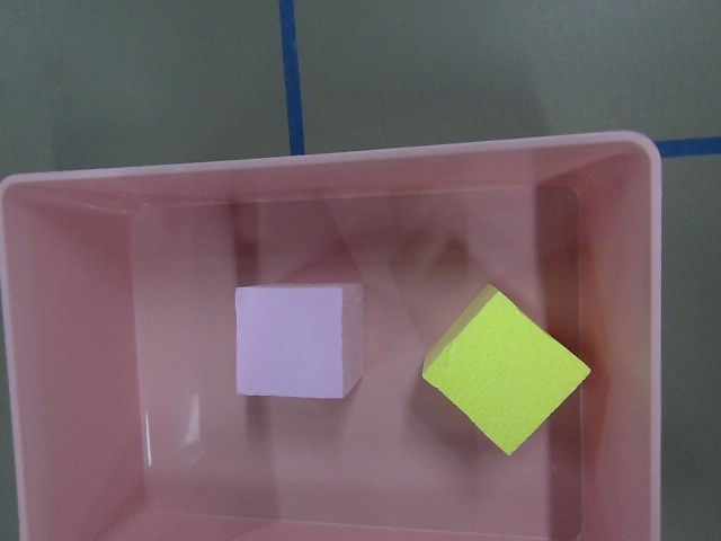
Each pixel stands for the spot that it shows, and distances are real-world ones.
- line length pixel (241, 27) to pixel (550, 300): 27.1 centimetres.
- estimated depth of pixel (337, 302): 28.2 centimetres.
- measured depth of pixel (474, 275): 32.8 centimetres.
